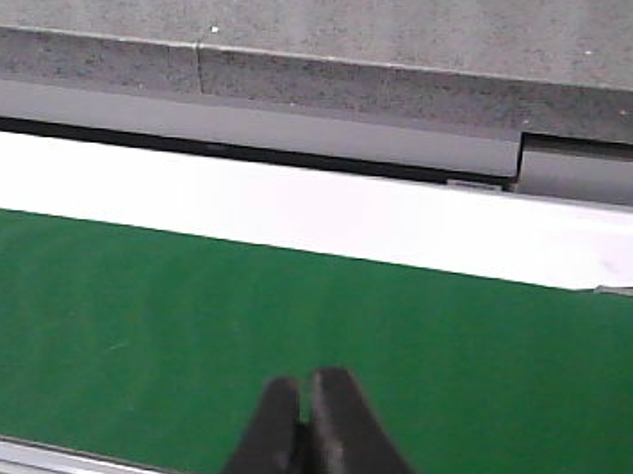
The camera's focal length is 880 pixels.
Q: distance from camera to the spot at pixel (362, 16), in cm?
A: 63.4
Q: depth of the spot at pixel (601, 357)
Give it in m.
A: 0.393
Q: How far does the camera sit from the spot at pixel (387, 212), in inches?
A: 23.5
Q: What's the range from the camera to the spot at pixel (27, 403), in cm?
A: 37.3
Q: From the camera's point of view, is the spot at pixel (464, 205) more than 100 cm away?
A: no
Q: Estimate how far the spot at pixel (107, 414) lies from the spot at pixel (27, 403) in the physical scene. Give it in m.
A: 0.035
